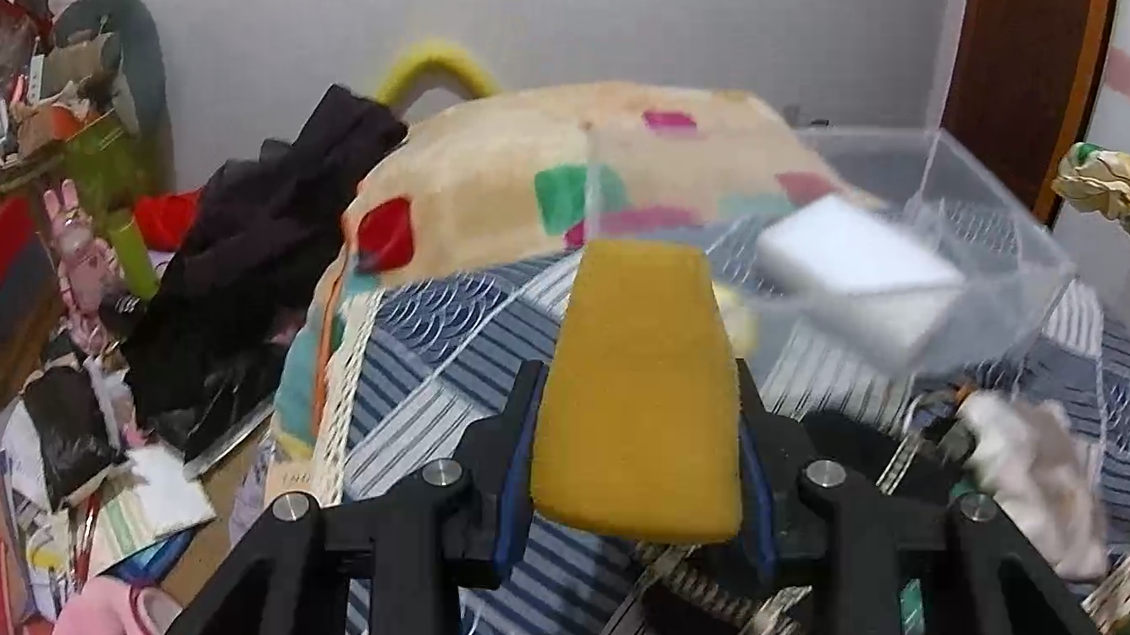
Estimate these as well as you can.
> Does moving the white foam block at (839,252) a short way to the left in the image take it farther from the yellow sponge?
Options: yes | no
no
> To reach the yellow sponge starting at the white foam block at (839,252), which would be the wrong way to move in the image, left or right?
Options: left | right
right
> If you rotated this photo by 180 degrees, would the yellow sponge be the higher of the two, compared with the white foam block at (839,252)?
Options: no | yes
yes
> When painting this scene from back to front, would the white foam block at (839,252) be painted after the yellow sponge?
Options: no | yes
no
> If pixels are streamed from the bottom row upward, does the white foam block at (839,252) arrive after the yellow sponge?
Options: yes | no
yes
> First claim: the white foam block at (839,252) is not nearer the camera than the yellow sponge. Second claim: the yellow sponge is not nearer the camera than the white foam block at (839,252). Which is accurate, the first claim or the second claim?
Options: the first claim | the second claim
the first claim
